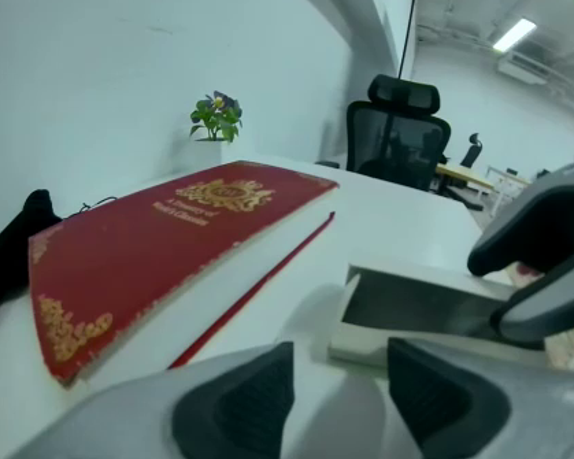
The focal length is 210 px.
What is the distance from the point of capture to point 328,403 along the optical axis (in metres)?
0.08

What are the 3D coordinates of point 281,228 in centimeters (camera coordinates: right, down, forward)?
(-0.4, -0.1, 16.4)

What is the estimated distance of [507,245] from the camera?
0.10 m

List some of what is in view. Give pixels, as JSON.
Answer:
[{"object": "glasses case", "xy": [436, 306]}]

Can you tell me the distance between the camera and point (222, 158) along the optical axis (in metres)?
0.39

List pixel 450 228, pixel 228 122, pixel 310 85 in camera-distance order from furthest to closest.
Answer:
pixel 310 85, pixel 228 122, pixel 450 228

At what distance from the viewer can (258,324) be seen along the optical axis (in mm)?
128

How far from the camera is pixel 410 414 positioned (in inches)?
2.21

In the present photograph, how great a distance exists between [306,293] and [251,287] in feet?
0.14

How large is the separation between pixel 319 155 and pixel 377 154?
11.49 inches

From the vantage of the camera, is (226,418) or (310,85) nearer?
(226,418)

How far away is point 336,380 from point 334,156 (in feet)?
4.19

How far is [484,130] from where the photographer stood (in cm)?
264.8

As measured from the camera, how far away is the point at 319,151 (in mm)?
1019

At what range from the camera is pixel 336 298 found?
0.15 m

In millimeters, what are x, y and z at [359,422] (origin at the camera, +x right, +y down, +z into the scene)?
(30, 92, 70)

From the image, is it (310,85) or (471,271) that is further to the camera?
(310,85)

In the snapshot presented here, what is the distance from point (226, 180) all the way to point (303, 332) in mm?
186
